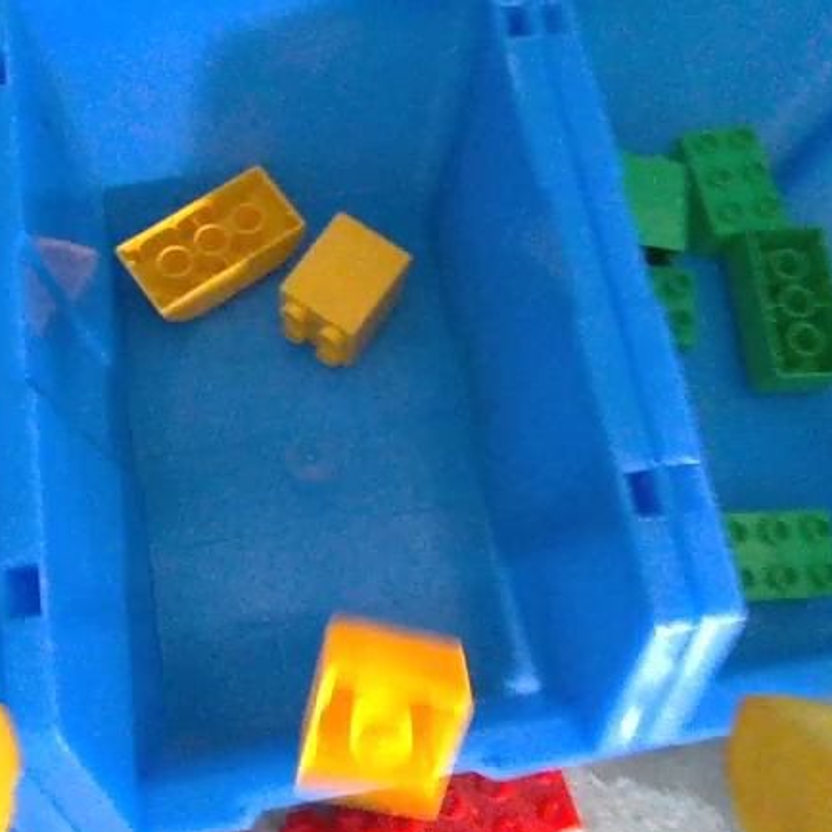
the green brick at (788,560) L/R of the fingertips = right
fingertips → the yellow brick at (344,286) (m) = 0.200
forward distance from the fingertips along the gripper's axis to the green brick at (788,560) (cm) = 15.8
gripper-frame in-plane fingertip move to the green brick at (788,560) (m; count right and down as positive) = 0.151, 0.075
